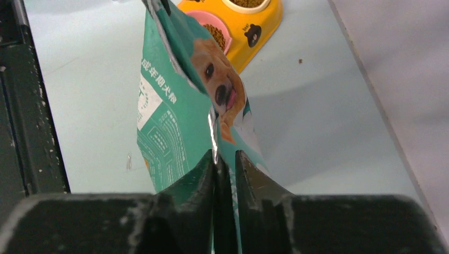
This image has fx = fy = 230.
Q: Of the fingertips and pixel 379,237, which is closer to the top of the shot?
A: the fingertips
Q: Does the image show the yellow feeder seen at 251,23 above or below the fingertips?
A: above
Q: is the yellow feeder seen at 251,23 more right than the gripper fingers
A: yes
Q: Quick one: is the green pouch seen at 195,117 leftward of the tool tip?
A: yes
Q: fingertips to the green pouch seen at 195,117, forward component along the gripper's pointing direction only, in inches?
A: 1.4in
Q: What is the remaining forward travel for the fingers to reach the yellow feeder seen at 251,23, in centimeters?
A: 41.7cm
